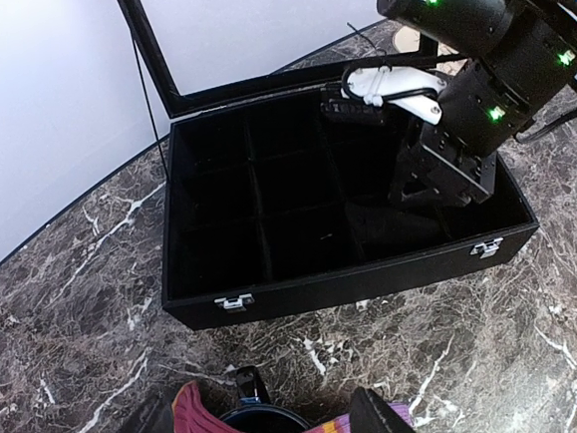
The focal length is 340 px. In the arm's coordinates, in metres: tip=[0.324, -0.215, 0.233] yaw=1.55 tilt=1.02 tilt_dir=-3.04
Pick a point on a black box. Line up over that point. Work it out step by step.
Black box: at (342, 282)
Where the gripper would land: (300, 419)
Offset right in the image ~ 0.040 m
Offset up in the image ~ 0.107 m
Image right, in the arm's axes = (cos(yaw), sin(yaw)) = (cos(1.55), sin(1.55)) = (0.021, 1.000)
Image up, in the arm's axes = (-sin(yaw), cos(yaw)) = (-1.000, 0.021)
Move = offset right * image right + offset up * image up = 0.040 * (0.021, 1.000) + 0.107 * (-1.000, 0.021) = (-0.106, 0.042) m
Goal = tip + move = (0.324, -0.215) + (-0.106, 0.042) = (0.218, -0.173) m
Length of the move = sqrt((-0.106)**2 + 0.042**2) = 0.114 m
Lined up before the move (within 0.02 m)? 0.114 >= 0.02, so no
